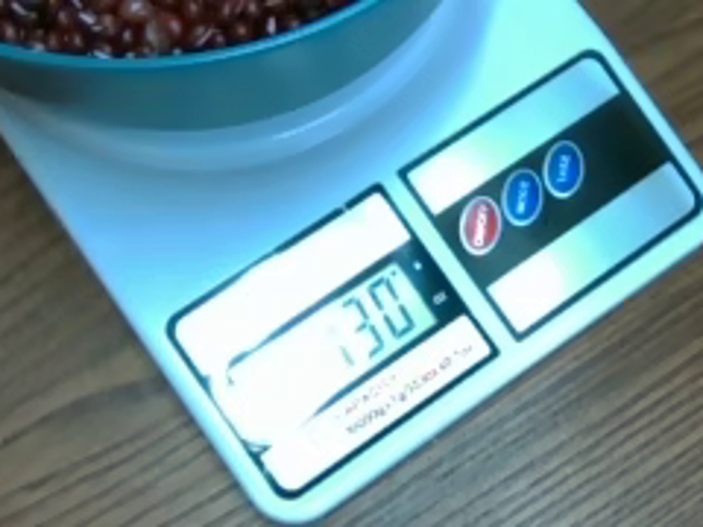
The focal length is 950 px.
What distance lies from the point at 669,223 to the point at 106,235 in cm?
15.0

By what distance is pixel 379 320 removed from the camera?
24.9 centimetres

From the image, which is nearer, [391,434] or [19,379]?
[391,434]

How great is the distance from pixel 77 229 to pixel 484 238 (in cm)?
10.5

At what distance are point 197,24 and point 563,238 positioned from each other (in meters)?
0.11

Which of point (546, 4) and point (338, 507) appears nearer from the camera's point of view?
point (338, 507)

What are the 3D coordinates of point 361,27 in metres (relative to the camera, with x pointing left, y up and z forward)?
(-0.003, 0.045, 0.190)

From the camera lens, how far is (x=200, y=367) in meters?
0.24

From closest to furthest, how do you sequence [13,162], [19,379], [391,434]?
[391,434] < [19,379] < [13,162]

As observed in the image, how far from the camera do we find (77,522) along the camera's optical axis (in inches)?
9.86

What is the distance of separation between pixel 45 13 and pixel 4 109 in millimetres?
33

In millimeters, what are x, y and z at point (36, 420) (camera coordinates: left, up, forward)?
(83, -42, 259)

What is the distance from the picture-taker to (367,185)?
0.26 meters

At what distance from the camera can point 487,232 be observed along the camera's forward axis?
0.26 meters

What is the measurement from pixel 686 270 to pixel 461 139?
0.252 ft

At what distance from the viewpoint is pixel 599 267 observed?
254 mm

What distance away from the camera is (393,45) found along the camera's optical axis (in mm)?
228

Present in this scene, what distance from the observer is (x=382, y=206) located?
0.26 metres

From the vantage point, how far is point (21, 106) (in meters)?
0.25

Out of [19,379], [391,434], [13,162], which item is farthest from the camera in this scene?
[13,162]

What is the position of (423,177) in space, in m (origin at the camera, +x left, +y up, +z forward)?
(-0.020, 0.023, 0.257)

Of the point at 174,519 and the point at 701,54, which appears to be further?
the point at 701,54

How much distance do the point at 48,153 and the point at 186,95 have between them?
77 mm
